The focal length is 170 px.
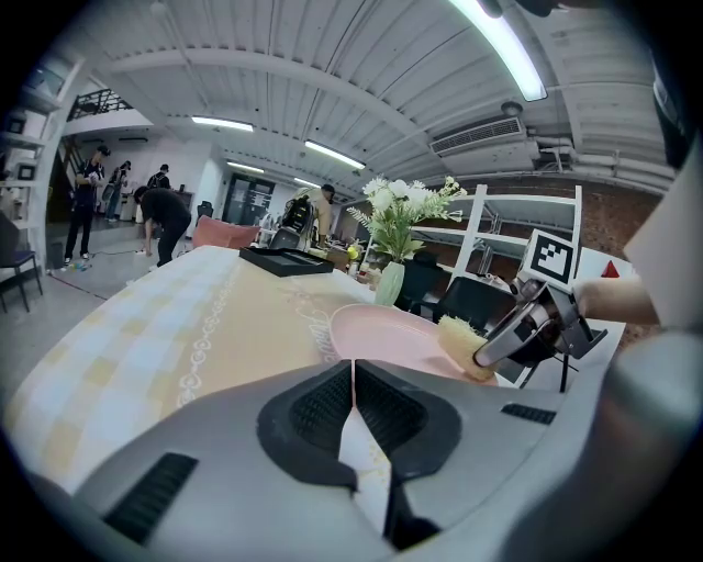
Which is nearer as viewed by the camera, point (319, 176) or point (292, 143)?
point (292, 143)

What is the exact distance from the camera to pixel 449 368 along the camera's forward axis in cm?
22.0

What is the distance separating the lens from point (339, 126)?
7.269 ft

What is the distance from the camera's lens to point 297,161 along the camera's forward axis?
3.81 m

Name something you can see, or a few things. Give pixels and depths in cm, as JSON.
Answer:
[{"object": "plate", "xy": [379, 330], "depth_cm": 28.5}, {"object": "sponge", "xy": [458, 335], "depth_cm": 19.4}]

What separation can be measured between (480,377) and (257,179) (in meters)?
5.96

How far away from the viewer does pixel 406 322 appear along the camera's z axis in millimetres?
325

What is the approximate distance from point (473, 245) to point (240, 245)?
2.43 m

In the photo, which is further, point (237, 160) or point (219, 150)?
point (237, 160)

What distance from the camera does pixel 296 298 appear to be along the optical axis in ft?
1.09

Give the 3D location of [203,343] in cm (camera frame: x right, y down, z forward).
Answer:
(-15.6, 6.8, 13.7)

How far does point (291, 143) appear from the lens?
2930 millimetres

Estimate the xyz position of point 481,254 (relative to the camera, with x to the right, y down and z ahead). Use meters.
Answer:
(1.693, -0.332, 1.799)

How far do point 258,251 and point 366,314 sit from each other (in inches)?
19.48

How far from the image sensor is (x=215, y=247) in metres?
0.52

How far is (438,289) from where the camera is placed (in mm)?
1783

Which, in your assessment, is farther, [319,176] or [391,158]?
[319,176]

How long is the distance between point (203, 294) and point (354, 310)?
255 millimetres
